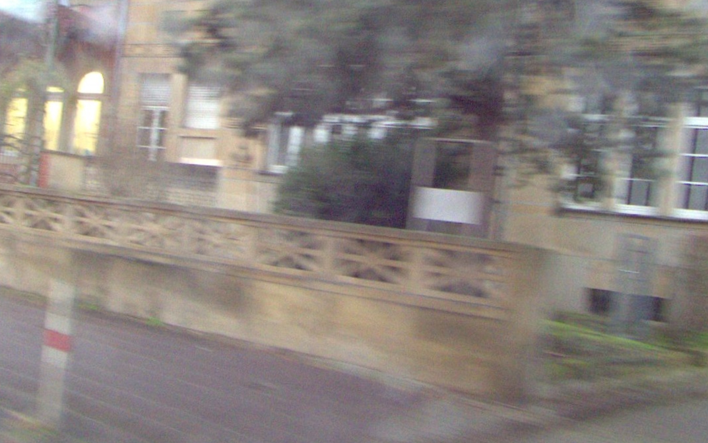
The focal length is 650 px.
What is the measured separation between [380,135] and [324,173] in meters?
1.78

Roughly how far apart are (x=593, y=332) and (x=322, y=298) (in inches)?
181

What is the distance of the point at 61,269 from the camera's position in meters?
8.05

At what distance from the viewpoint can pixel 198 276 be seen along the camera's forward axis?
7293 mm

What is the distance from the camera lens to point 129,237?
7.76m

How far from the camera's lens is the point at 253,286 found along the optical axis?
702cm

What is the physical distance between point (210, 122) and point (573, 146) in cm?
918

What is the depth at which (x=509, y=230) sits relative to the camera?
12.0 metres

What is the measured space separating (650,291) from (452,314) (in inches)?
176

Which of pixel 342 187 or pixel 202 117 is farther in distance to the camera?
pixel 202 117

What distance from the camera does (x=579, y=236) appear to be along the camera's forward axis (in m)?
11.6

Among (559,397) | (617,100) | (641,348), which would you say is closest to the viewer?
(617,100)

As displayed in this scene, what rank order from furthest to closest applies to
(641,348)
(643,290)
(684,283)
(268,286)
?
(643,290) > (684,283) > (641,348) > (268,286)

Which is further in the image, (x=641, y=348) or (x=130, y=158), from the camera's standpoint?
(x=130, y=158)

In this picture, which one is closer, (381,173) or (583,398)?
(583,398)

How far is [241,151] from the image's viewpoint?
11788 millimetres

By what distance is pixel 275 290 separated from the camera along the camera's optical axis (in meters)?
6.96

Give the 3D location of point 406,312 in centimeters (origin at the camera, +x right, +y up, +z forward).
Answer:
(50, -85, 641)

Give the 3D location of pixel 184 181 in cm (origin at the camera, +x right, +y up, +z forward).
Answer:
(-326, 73, 1225)

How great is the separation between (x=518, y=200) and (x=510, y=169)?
2368 millimetres

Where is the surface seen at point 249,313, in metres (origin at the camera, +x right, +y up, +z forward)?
(-1.16, -0.97, 7.06)

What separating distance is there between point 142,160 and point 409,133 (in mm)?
4074

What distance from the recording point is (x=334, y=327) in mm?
6675
